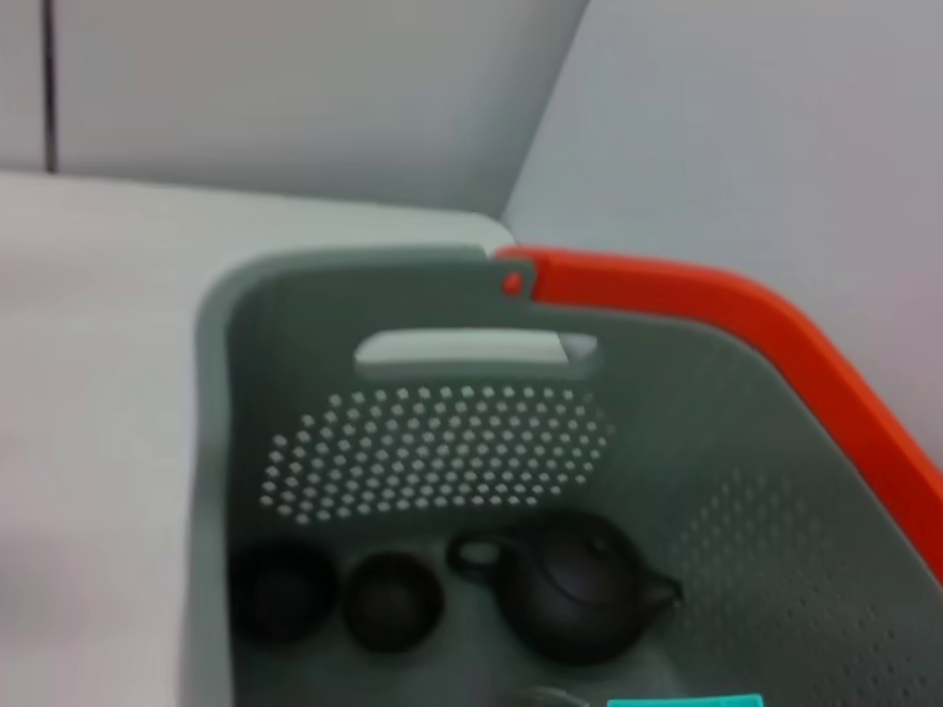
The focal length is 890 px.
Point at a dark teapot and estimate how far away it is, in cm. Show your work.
Pixel: (575, 588)
Endpoints: (516, 528), (631, 642)
Size in the image = sqrt((631 - 516)**2 + (642 - 528)**2) = 162 px
Actual size ~ 7.6 cm
Depth = focal length * actual size / size in the image = 890 * 7.6 / 162 = 41.8 cm
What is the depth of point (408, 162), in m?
0.67
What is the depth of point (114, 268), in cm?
54.1
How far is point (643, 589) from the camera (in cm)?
43.5
